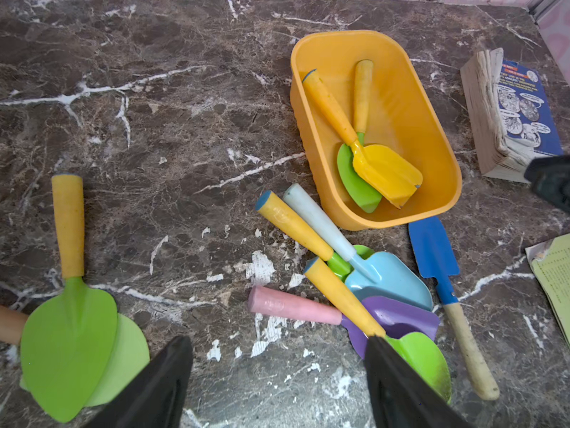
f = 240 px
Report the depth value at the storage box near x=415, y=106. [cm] 31.6
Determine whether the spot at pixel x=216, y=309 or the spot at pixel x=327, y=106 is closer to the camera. spot at pixel x=216, y=309
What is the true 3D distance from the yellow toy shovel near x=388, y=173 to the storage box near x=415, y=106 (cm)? 8.9
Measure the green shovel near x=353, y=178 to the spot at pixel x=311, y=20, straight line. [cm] 28.4
